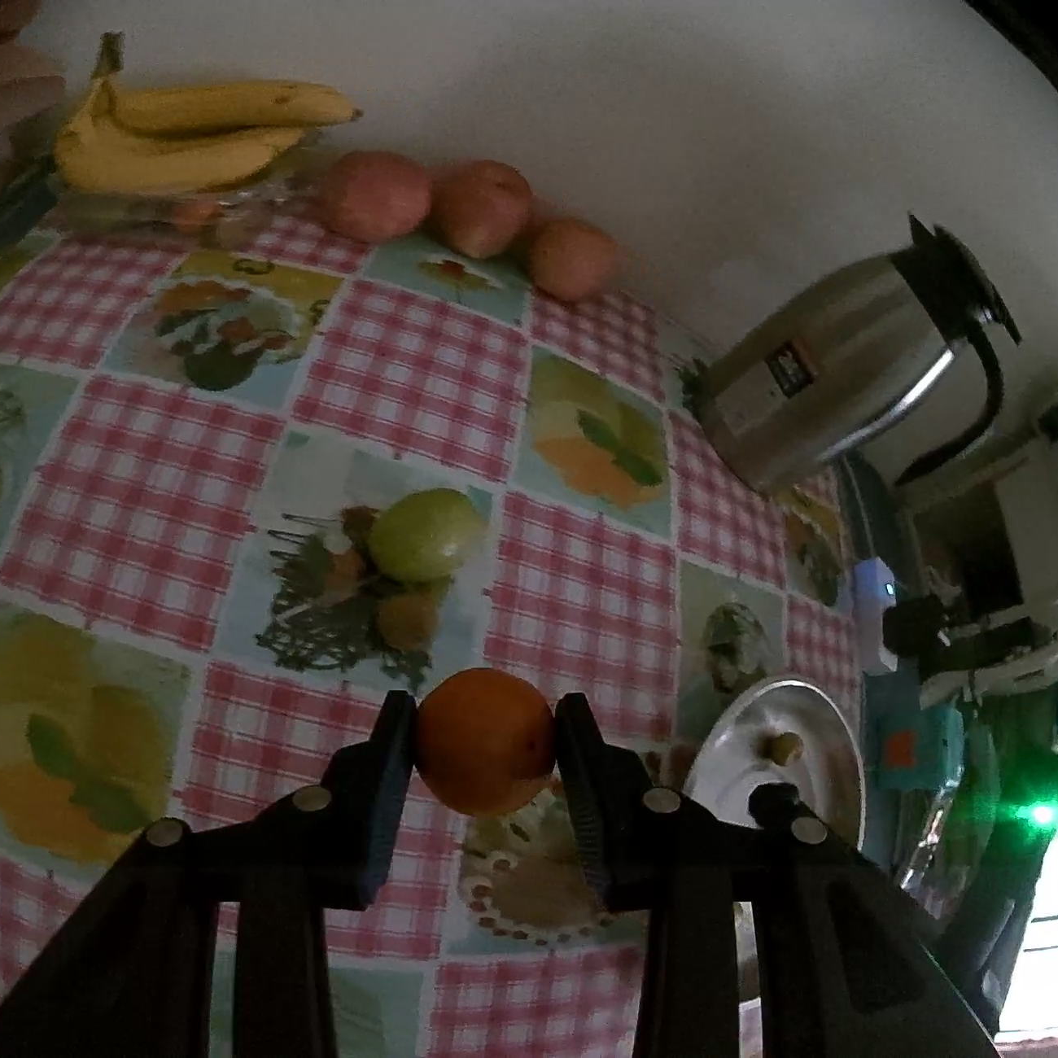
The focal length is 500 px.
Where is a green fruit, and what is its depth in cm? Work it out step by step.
Pixel: (432, 531)
Opposite edges: (379, 569), (470, 504)
Span in pixels = √((470 − 379)² + (569 − 504)²) = 112 px
Physical span ≈ 4.9 cm
Depth = focal length × physical span ÷ span in pixels = 500 × 4.9 ÷ 112 = 21.9 cm
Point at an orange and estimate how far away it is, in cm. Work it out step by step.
Pixel: (482, 725)
Opposite edges: (416, 742), (553, 742)
Span in pixels = 553 − 416 = 137 px
Physical span ≈ 3.1 cm
Depth = focal length × physical span ÷ span in pixels = 500 × 3.1 ÷ 137 = 11.3 cm
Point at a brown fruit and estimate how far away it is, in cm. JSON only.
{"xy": [482, 200], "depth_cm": 28.2}
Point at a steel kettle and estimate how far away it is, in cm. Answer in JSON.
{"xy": [839, 365], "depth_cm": 25.6}
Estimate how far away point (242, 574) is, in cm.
20.7
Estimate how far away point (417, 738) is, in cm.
10.9
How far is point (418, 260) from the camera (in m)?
0.308
